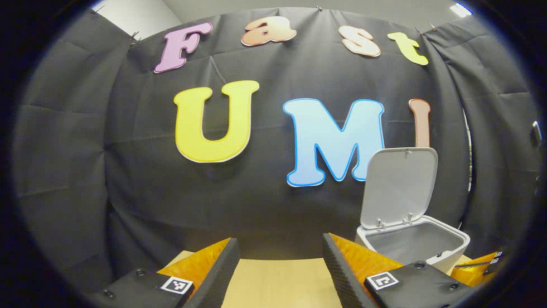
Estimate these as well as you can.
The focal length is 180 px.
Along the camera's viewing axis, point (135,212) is 24.3 in out.
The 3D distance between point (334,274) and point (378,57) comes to 33.9 in.
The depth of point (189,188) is 23.7 in.
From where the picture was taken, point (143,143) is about 23.9 in away.
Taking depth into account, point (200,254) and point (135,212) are 32.5 in apart.
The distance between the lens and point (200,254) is 4.1 in.
